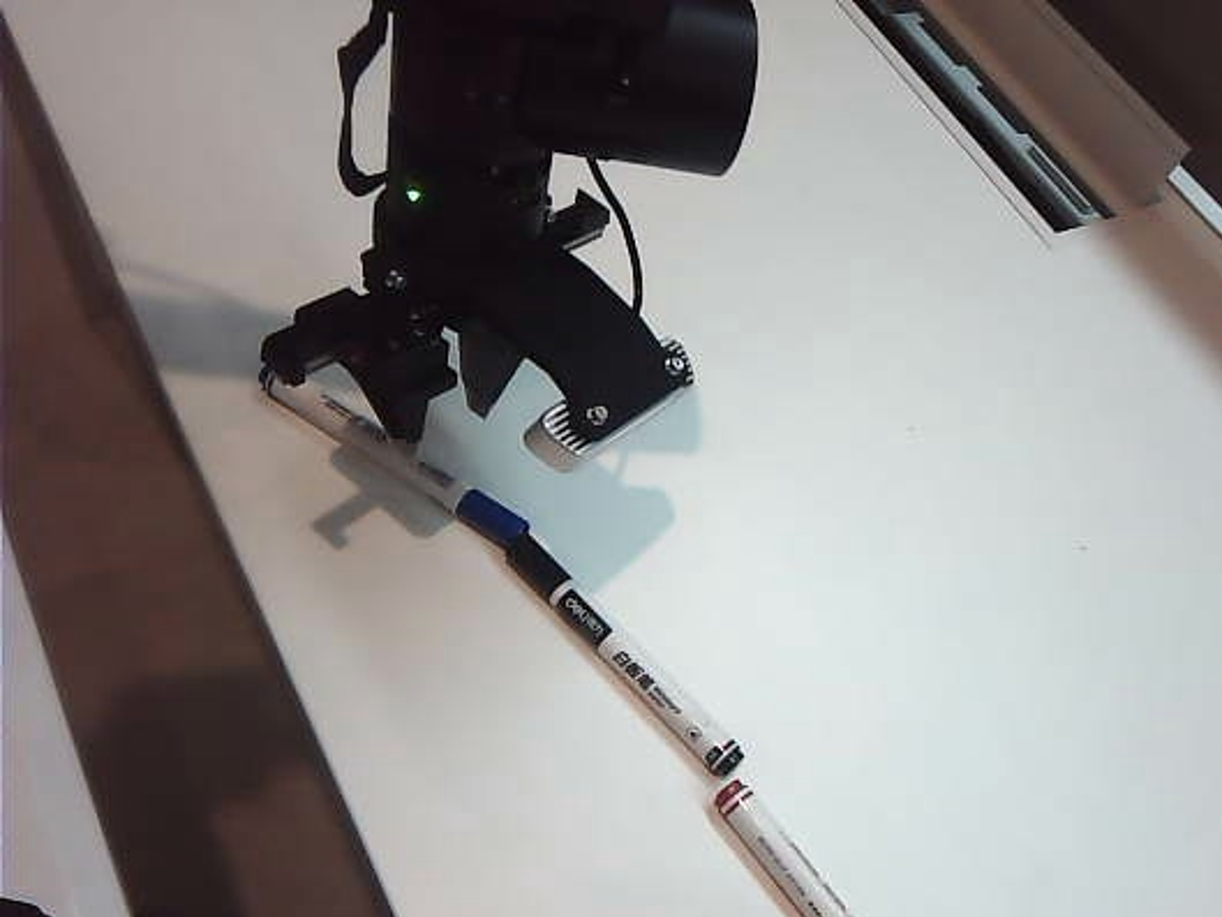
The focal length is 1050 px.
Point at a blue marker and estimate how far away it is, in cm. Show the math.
Pixel: (495, 520)
Edges: (321, 393), (743, 753)
Span in the image = sqrt((743 - 321)**2 + (753 - 393)**2) = 555 px
True span ~ 26.7 cm
Distance from the camera = focal length * true span / span in the image = 1050 * 26.7 / 555 = 50.5 cm
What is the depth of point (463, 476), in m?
0.509
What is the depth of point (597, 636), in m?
0.473
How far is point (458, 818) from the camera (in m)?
0.425
